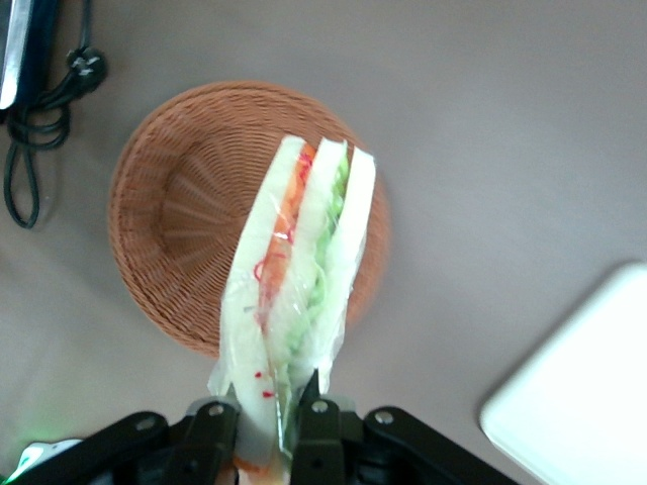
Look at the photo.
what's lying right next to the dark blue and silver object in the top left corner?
a coiled black cord
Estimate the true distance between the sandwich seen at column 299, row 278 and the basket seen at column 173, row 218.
About 36.1 cm
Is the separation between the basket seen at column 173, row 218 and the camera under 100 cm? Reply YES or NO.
YES
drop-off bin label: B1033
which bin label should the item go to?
it should go to the bin labelled B1033.
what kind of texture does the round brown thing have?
a woven, wicker-like texture
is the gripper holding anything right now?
yes, it's holding a sandwich in a clear wrapper.
